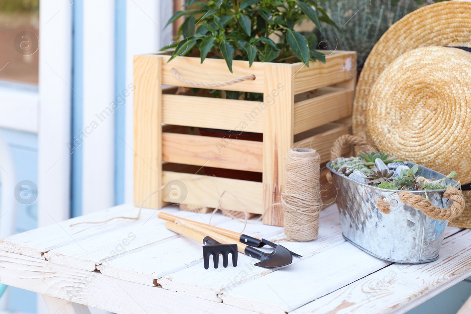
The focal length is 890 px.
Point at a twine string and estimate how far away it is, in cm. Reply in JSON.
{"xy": [301, 195], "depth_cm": 121.7}
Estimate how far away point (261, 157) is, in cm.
132.7
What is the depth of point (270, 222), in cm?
131.8
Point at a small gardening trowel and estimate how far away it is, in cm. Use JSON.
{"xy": [223, 231], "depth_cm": 121.7}
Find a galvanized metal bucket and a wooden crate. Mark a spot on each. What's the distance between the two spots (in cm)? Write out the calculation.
Galvanized metal bucket: pixel (392, 226), depth ≈ 114.6 cm
Wooden crate: pixel (277, 121), depth ≈ 130.0 cm
Gap across the image ≈ 19.8 cm
Depth gap = 130.0 − 114.6 = 15.4 cm
Straight-line distance = √(gap across the image² + depth gap²) = √(19.8² + 15.4²) = 25.1 cm
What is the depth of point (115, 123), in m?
1.734
